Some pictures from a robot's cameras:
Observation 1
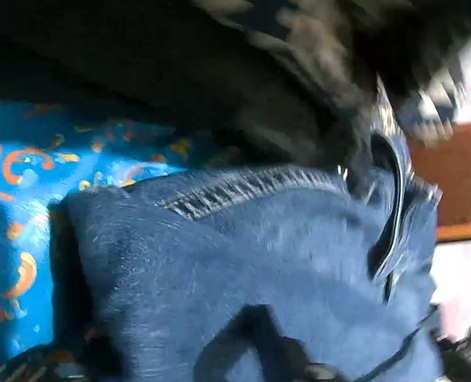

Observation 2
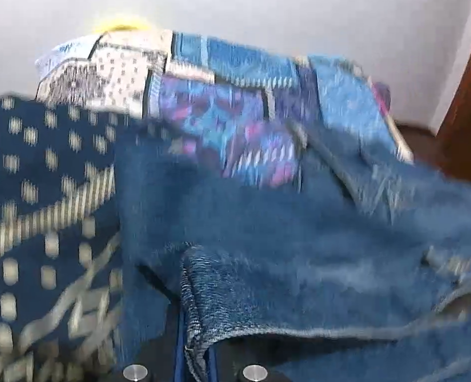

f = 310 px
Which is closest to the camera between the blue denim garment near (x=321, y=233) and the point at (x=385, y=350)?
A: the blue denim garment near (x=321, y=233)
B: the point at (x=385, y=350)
B
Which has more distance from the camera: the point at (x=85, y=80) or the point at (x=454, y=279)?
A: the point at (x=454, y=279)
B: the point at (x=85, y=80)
B
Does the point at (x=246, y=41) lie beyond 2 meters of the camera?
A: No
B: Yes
A
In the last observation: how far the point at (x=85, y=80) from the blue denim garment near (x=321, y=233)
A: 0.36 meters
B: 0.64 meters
A
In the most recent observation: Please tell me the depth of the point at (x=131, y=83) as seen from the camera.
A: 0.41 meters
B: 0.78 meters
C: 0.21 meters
A
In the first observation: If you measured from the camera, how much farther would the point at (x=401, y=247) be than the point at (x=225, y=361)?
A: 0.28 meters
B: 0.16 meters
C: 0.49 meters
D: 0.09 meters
B
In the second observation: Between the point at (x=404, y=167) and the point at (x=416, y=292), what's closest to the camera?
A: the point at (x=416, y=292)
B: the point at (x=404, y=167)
A
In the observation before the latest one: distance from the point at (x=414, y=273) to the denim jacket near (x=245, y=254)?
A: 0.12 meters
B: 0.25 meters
B
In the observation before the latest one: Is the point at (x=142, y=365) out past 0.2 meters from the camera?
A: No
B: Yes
A
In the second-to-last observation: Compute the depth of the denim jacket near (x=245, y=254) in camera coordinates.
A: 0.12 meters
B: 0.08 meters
A
